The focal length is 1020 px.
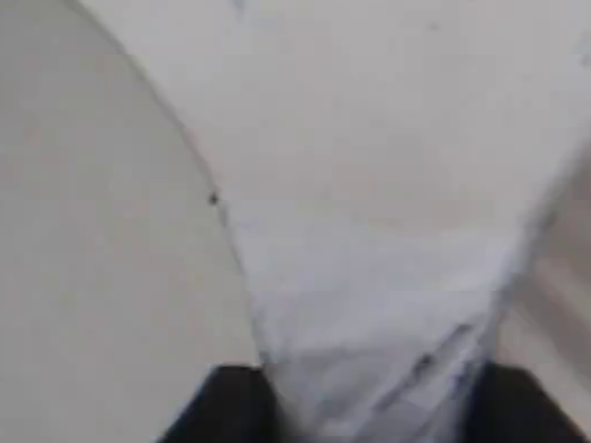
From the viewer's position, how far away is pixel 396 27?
11.4 cm

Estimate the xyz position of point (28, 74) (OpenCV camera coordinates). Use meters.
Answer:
(-0.135, -0.075, 0.525)

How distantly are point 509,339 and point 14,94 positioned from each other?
0.962 ft

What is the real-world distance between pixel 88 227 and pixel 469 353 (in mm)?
369

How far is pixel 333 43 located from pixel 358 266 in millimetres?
25

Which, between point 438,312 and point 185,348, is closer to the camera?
point 438,312

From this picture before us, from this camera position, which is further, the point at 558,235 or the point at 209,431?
the point at 558,235

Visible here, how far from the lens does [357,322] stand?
115 millimetres

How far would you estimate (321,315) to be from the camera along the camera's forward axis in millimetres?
116

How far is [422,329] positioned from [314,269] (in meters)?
0.014

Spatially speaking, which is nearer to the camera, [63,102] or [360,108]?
[360,108]

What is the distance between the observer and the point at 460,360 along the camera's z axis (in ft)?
0.372

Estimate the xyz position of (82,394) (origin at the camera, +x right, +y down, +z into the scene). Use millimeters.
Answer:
(-88, 72, 426)

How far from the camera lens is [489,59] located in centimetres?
11.2

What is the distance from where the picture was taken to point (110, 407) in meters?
0.418

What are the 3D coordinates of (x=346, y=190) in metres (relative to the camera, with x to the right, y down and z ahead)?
(0.006, -0.004, 0.116)

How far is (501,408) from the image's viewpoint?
0.339 feet

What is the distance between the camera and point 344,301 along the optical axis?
11.6cm

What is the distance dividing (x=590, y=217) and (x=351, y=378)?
10.57 inches

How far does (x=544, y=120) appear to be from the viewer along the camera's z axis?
0.367 ft

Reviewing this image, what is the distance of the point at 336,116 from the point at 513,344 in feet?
0.842

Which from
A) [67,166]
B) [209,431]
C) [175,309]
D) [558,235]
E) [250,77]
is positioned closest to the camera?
[209,431]

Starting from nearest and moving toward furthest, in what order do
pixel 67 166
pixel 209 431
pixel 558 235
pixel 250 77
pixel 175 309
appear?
pixel 209 431, pixel 250 77, pixel 558 235, pixel 175 309, pixel 67 166
